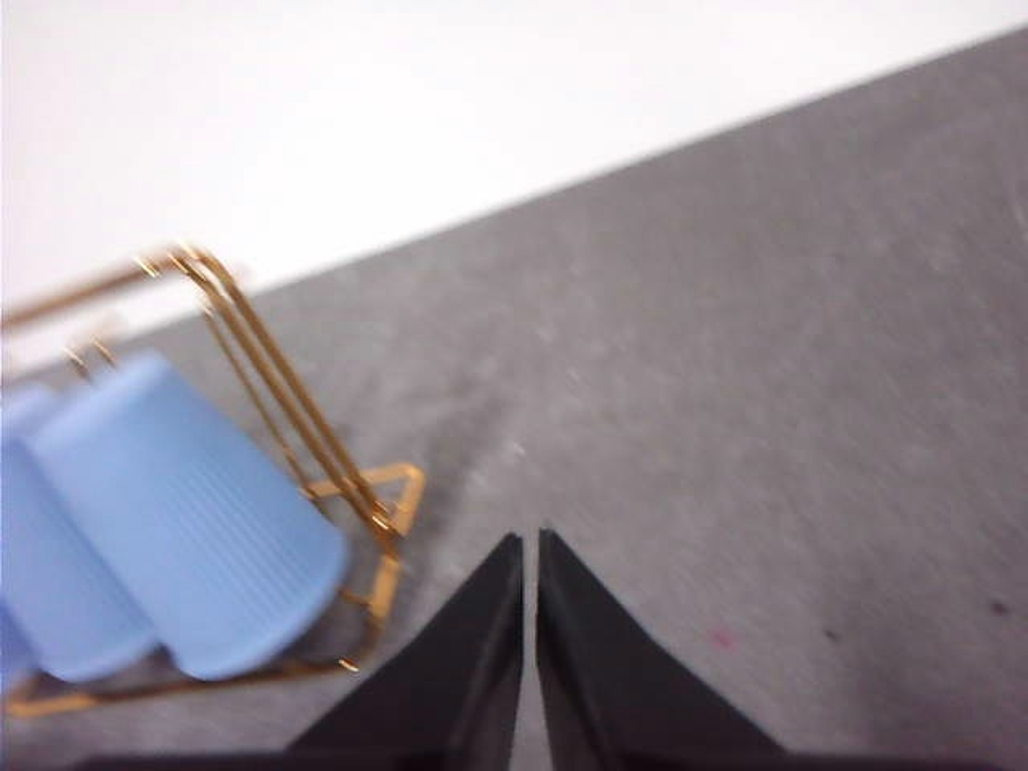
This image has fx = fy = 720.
1. How far away does the blue cup at pixel (230, 561) sit from the point where this was shot (m)?
0.273 metres.
2. wondering how long the blue cup at pixel (230, 561) is
Measure in m.
0.122 metres.
